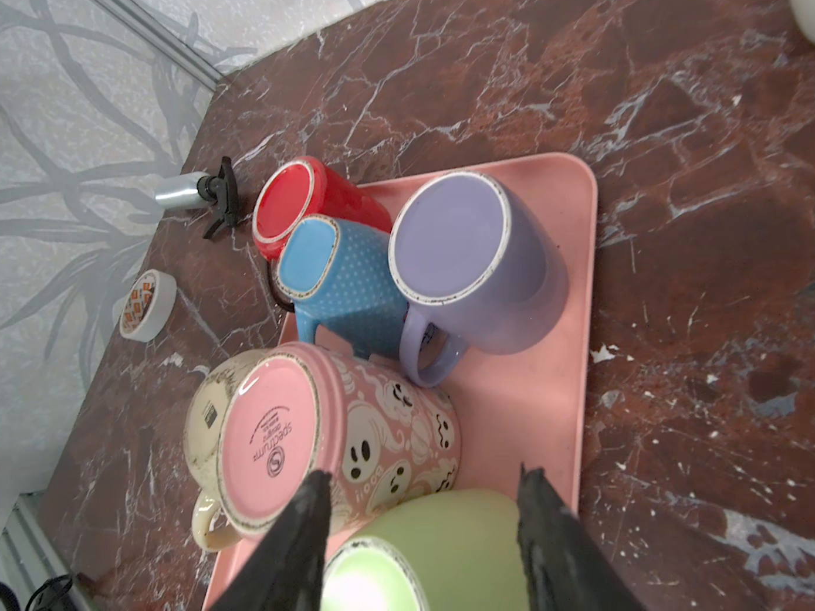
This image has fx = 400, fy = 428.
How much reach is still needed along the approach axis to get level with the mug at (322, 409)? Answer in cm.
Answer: 6.7
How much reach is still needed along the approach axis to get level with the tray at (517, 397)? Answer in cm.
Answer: 12.2
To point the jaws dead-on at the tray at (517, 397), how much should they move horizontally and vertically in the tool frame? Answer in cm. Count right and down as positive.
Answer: 6.4, 9.4
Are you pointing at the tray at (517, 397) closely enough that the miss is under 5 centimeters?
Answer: no
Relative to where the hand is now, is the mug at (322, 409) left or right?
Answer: left
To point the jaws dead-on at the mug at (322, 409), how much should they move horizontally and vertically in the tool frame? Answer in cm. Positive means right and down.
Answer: -4.0, 4.5
